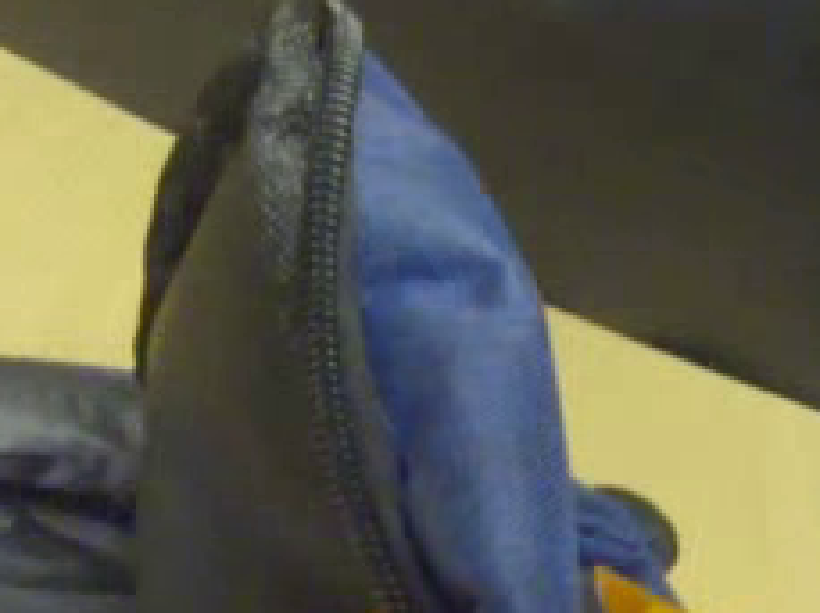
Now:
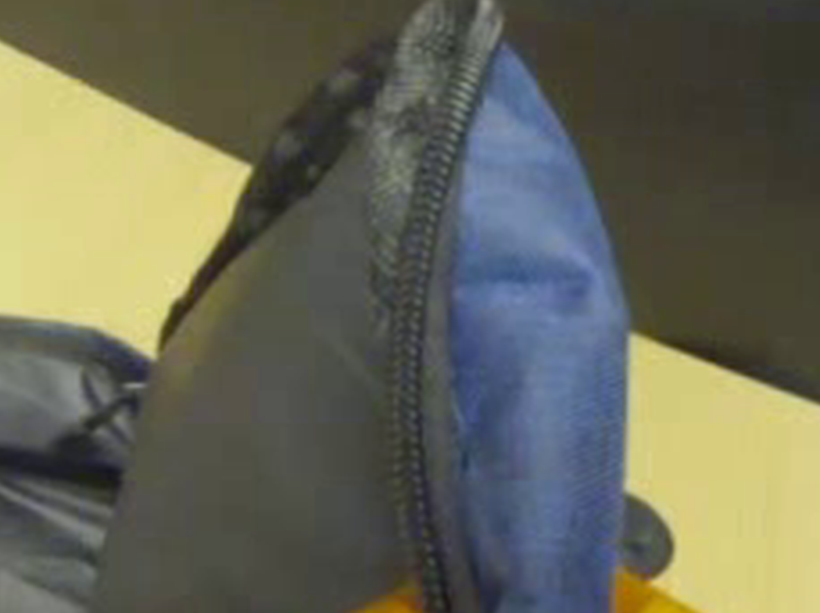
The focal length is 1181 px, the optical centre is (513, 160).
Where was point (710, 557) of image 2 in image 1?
[708, 558]
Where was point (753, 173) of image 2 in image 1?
[750, 183]
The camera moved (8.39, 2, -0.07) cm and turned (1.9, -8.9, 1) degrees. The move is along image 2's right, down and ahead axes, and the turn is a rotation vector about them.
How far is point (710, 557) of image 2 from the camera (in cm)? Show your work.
Match in image 1: (708, 558)
Lens distortion: too large to triangulate
Depth ≈ 48.4 cm
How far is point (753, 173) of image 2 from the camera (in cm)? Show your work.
Match in image 1: (750, 183)
Lens distortion: small
Without the rotation = (750, 183) rotated by (-1.9, 8.9, -1) degrees = (950, 218)
Shift in x = 950 - 753 = 197 px
Pixels from centre = 950 - 513 = 437 px
Depth = (focal length · move right - pixels from centre · move ahead) / shift = (1181 · 8.39 - 437 · (-0.07)) / 197 = (9908.59 - (-30.59)) / 197 = 9939.18 / 197 = 50.5 cm
